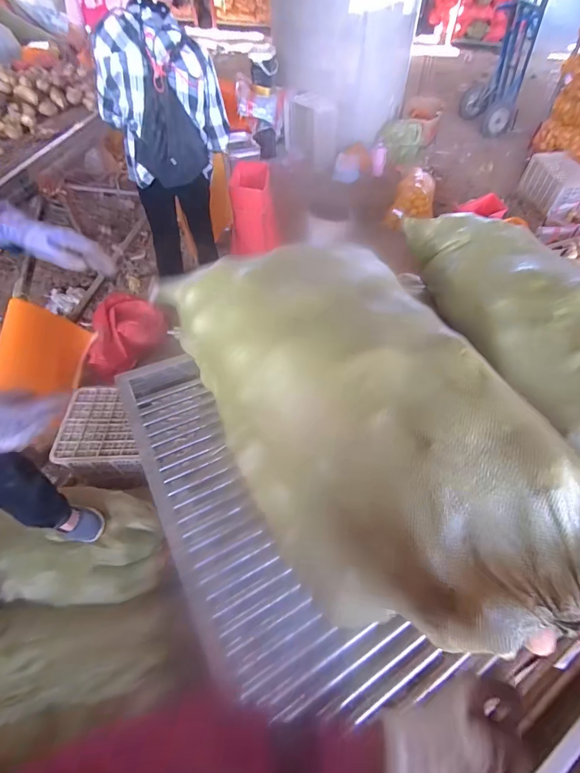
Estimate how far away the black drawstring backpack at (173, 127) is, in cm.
145.1
